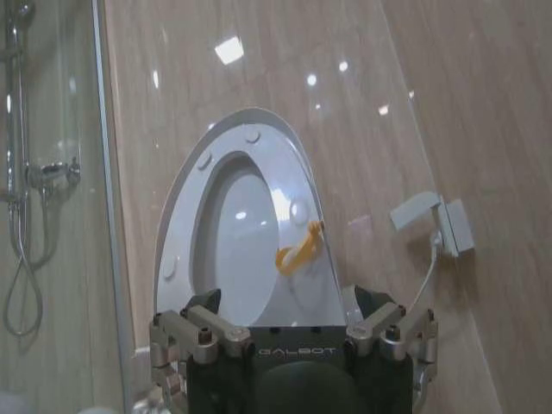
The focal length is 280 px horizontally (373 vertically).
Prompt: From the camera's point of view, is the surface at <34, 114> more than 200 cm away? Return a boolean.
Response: False

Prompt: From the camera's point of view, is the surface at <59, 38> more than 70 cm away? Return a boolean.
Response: True

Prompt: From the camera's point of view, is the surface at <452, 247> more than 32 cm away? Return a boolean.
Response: True

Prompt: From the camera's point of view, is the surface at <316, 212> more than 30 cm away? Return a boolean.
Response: True

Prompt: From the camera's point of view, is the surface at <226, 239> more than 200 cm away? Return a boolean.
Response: False

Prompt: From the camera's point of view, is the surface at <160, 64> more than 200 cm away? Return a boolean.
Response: False

